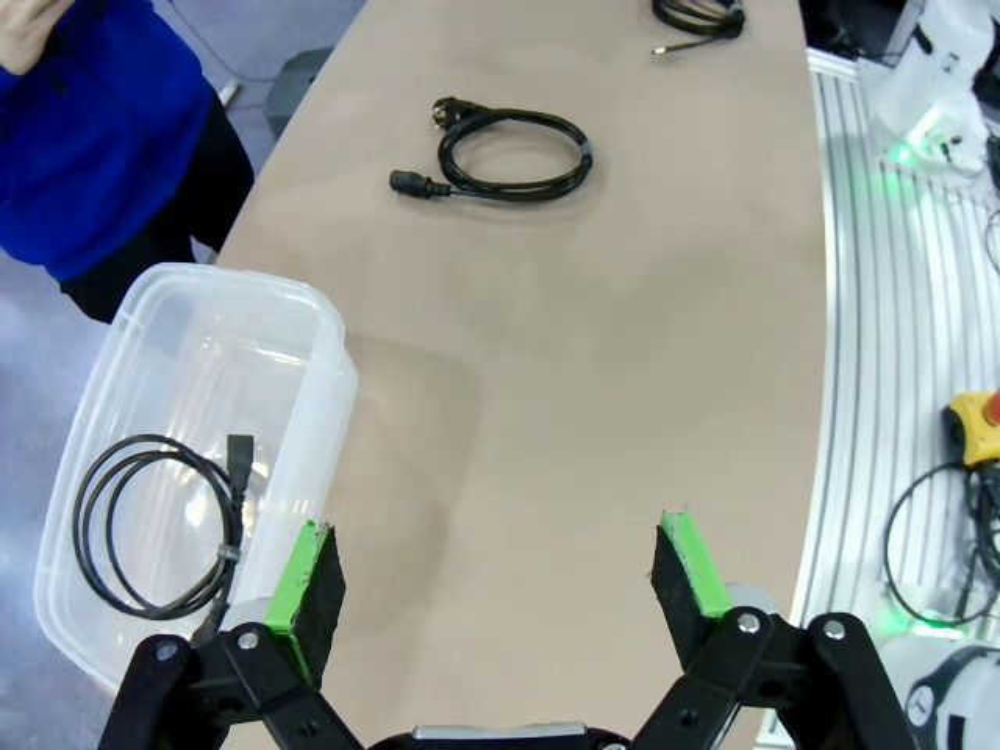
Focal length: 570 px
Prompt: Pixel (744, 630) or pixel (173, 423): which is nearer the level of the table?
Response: Pixel (173, 423) is lower.

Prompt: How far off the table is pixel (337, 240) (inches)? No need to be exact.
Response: Its height is 0 in.

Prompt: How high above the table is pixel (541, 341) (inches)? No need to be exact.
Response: Its height is 0 in.

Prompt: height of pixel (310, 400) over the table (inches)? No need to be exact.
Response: Its height is 4 in.

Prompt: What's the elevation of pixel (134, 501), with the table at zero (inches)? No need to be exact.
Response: Its height is 1 in.

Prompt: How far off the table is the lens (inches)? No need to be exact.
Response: It's 17 in up.

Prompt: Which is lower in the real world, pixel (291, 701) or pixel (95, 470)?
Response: Pixel (95, 470) is lower.

